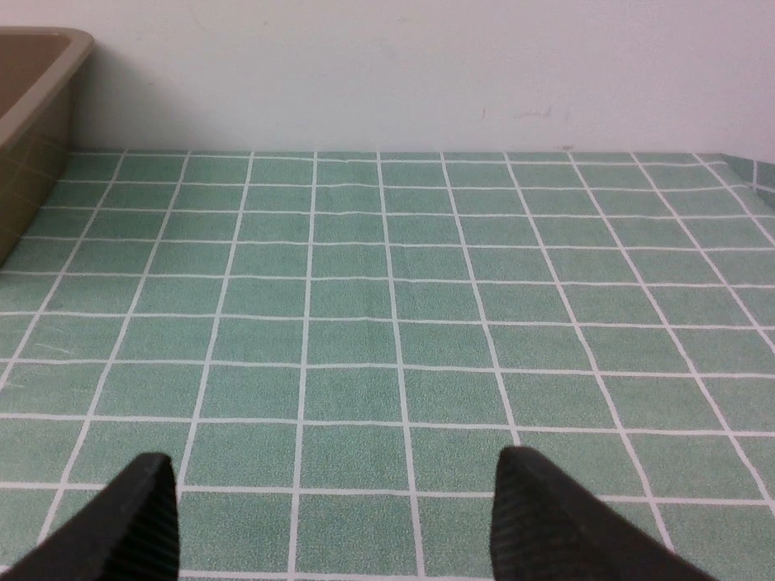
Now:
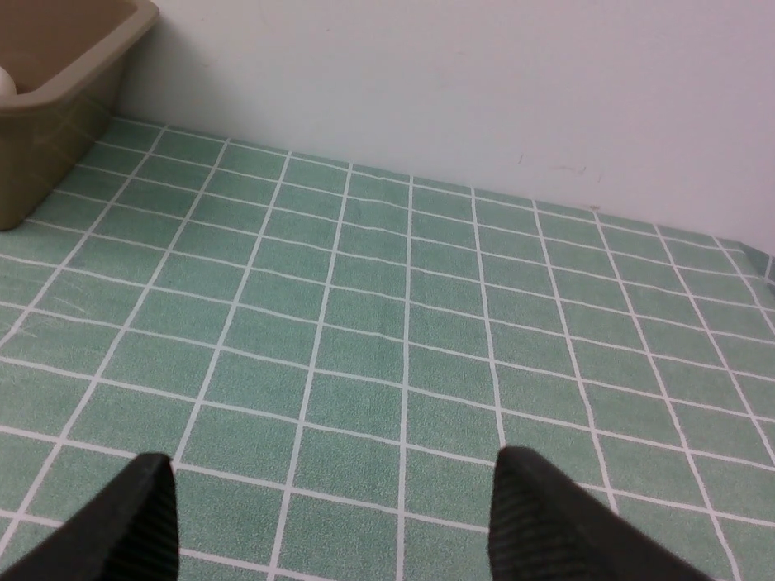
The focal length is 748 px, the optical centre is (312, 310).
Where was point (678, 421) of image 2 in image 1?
[683, 347]
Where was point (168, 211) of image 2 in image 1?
[139, 236]
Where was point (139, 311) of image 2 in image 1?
[123, 342]
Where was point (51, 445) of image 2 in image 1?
[53, 492]
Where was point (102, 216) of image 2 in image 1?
[73, 254]
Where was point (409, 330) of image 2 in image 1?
[396, 308]
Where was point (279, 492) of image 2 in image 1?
[288, 496]
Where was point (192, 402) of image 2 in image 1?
[188, 422]
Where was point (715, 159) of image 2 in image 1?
[678, 75]
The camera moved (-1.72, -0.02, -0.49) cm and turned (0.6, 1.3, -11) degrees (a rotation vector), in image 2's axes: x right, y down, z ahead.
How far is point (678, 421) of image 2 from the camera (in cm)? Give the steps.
In image 1: (683, 347)
Lens distortion: small
Without the rotation = (683, 347) rotated by (-0.6, -1.3, 11) degrees = (648, 422)
Parallax in x = 648 - 678 = -30 px
Pixels from centre = 648 - 312 = 336 px
Depth = (focal length × move right - pixels from centre × move ahead) / parallax = (748 × (-1.72) - 336 × (-0.49)) / (-30) = (-1286.56 - (-164.64)) / (-30) = -1121.92 / (-30) = 37.4 cm
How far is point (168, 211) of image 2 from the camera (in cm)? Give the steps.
In image 1: (139, 236)
Lens distortion: small
Without the rotation = (139, 236) rotated by (-0.6, -1.3, 11) degrees = (138, 210)
Parallax in x = 138 - 168 = -30 px
Pixels from centre = 138 - 312 = -174 px
Depth = (focal length × move right - pixels from centre × move ahead) / parallax = (748 × (-1.72) - (-174) × (-0.49)) / (-30) = (-1286.56 - 85.26) / (-30) = -1371.82 / (-30) = 45.7 cm
